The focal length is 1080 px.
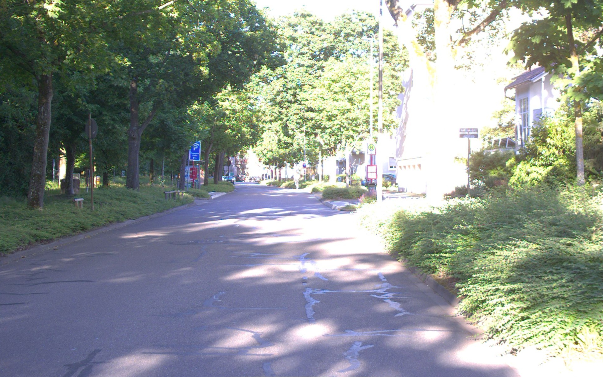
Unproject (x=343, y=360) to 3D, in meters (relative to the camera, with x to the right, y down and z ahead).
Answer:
(0.36, 1.46, 9.00)

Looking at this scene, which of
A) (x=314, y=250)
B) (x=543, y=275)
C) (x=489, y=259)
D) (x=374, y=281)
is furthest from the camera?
(x=314, y=250)

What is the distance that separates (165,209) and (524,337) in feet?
111

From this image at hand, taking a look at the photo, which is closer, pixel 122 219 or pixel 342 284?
pixel 342 284

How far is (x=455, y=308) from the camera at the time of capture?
12755 millimetres

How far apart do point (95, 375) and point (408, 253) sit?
1168 centimetres

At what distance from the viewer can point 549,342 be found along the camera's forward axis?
28.9 ft

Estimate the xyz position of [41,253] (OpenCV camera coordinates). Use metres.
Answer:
(-5.12, 1.35, 21.33)

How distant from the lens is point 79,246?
23.5m

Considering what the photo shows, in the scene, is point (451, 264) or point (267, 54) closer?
point (451, 264)

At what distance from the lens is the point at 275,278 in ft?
52.1

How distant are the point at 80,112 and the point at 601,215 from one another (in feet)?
136

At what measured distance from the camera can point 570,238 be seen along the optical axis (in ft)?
36.0

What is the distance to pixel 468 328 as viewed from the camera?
11139 millimetres

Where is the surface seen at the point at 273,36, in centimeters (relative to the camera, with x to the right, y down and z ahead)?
(-105, -595, 4363)

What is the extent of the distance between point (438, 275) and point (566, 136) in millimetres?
15987

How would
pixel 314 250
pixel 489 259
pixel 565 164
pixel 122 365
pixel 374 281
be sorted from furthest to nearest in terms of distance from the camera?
pixel 565 164, pixel 314 250, pixel 374 281, pixel 489 259, pixel 122 365

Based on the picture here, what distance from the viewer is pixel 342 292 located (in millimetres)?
14123

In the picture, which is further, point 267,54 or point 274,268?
point 267,54

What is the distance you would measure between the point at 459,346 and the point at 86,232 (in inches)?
723

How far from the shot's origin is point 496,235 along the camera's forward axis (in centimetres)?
1338

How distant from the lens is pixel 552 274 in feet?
31.7

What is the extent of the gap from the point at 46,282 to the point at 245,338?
6.29 meters
